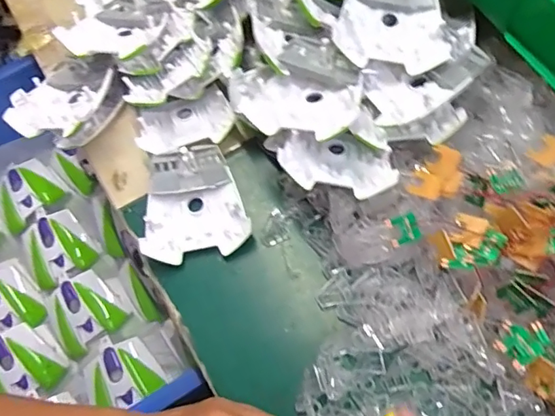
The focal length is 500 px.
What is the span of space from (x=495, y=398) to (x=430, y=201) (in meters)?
0.17

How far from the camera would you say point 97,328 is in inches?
25.52

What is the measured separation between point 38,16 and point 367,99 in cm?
42.6

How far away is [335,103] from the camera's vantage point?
0.45m

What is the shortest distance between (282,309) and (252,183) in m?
0.13

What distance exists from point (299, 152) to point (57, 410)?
0.927 ft

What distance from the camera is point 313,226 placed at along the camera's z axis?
0.49 meters

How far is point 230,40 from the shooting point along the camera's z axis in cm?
53.8

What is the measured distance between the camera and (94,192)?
2.347ft

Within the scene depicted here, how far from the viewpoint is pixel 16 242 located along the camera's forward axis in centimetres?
70.6

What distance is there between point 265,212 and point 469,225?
19.4cm

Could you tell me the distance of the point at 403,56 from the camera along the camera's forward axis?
1.460 feet

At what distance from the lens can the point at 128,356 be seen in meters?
0.62

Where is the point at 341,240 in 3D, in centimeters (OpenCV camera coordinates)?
(5.8, 2.9, 44.8)

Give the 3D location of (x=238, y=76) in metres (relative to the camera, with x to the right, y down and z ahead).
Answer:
(-0.038, -0.128, 0.489)

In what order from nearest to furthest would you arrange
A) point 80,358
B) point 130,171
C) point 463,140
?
1. point 463,140
2. point 130,171
3. point 80,358

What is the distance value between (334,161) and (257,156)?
0.348 ft

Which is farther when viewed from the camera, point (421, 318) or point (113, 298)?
point (113, 298)

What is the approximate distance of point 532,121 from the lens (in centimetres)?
42.7

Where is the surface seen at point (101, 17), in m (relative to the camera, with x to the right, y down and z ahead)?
(-0.190, -0.206, 0.550)

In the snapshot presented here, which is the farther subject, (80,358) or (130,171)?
(80,358)

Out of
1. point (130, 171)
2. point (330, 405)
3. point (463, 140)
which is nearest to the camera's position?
point (330, 405)
